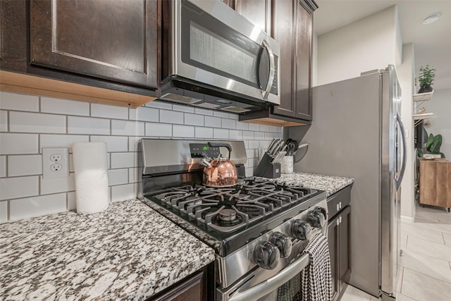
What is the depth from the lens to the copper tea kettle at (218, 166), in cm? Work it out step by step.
Edge pixels: (219, 142), (219, 186)
Real span across the line of sight ≈ 25.8 cm
Span in pixels = 186 − 142 = 44 px
Focal length ≈ 190 px
Depth = focal length × real span / span in pixels = 190 × 25.8 / 44 = 111.4 cm
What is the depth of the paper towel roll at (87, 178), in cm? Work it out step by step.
Edge pixels: (88, 142), (94, 213)
Real span across the line of sight ≈ 29.8 cm
Span in pixels = √((94 − 88)² + (213 − 142)²) = 71 px
Depth = focal length × real span / span in pixels = 190 × 29.8 / 71 = 79.7 cm
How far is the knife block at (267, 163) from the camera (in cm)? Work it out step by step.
Edge pixels: (253, 171), (281, 171)
Real span across the line of sight ≈ 22.5 cm
Span in pixels = 281 − 253 = 28 px
Depth = focal length × real span / span in pixels = 190 × 22.5 / 28 = 152.7 cm
